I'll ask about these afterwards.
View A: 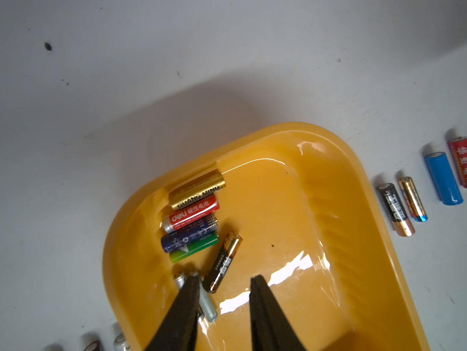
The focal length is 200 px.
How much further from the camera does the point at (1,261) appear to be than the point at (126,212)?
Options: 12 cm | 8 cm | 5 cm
5 cm
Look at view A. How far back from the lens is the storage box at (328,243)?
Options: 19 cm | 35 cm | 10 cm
19 cm
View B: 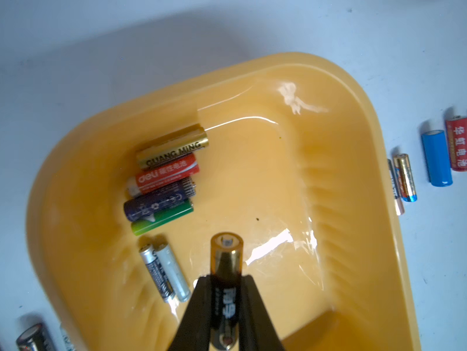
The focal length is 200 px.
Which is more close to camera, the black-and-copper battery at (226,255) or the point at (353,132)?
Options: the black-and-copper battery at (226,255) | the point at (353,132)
the black-and-copper battery at (226,255)
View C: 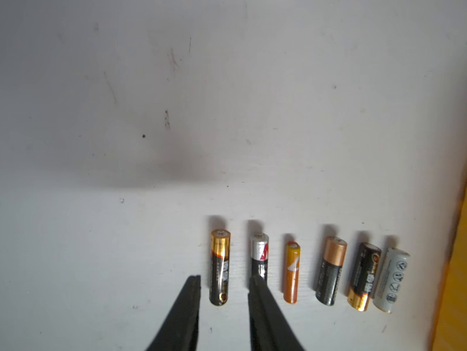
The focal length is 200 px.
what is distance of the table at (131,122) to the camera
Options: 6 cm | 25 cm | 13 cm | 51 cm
13 cm
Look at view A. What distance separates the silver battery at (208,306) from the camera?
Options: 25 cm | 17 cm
17 cm
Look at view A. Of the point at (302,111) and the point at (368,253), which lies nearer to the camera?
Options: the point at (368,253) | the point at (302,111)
the point at (368,253)
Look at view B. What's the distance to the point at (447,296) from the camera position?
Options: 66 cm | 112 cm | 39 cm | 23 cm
23 cm
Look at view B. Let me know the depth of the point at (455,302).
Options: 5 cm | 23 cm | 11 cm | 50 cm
23 cm
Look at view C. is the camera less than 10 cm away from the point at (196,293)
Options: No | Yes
Yes
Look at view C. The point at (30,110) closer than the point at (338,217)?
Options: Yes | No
Yes
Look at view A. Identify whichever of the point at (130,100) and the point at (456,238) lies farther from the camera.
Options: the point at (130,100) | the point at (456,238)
the point at (456,238)
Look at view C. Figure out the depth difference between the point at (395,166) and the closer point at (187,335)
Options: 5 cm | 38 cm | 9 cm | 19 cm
9 cm
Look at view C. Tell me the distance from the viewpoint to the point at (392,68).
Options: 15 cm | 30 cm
15 cm
